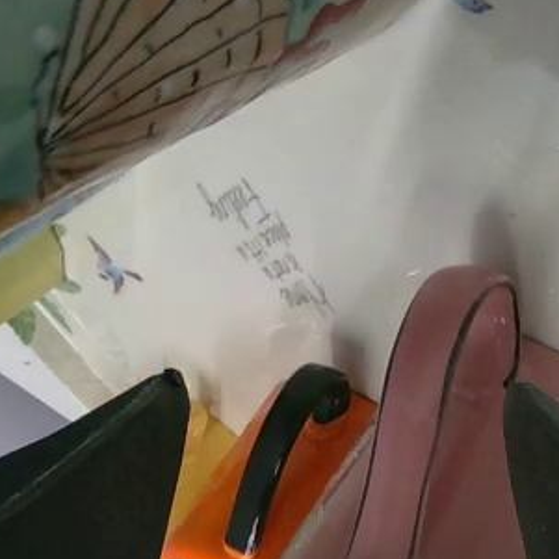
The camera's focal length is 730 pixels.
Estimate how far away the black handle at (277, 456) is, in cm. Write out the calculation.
True span ≈ 6.8 cm
Edges: (225, 536), (333, 370)
Span in the image = √((333 − 225)² + (536 − 370)²) = 198 px
Distance = focal length × true span / span in the image = 730 × 6.8 / 198 = 25.1 cm
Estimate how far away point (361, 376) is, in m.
0.284
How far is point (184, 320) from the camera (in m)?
0.324
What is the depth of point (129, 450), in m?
0.118
